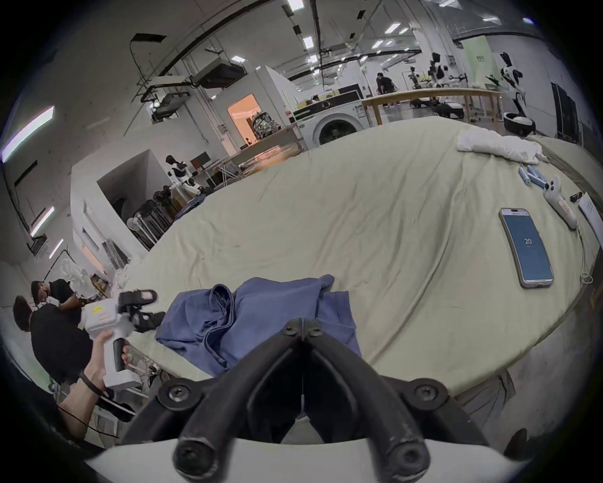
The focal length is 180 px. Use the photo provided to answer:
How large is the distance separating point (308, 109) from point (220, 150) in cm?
550.6

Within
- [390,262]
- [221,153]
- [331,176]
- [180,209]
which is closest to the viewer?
[390,262]

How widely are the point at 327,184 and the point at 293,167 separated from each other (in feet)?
1.168

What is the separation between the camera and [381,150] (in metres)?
0.546

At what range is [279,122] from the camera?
5.344 meters

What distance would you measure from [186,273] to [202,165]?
5.771 m

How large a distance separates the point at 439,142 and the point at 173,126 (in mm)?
6931

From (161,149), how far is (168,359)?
19.827ft

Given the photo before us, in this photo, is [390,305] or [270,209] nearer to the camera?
[390,305]

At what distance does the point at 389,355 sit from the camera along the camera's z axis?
157mm

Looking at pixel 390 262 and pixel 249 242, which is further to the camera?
pixel 249 242

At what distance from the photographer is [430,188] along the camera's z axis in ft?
0.991

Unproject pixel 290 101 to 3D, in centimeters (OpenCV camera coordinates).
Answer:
(-41.6, -541.5, 550.9)

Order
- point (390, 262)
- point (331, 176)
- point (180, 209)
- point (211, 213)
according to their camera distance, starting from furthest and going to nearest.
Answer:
1. point (180, 209)
2. point (211, 213)
3. point (331, 176)
4. point (390, 262)

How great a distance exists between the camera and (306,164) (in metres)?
0.749

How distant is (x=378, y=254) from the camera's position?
0.852 ft

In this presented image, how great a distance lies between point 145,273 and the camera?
667 mm

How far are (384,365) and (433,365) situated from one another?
0.186 feet

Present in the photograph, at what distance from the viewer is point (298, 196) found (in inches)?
20.63

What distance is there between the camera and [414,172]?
36.7 cm

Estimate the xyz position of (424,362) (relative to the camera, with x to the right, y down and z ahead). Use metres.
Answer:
(0.132, 0.130, 0.132)

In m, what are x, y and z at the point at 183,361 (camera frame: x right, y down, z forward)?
(-0.233, 0.236, 0.248)
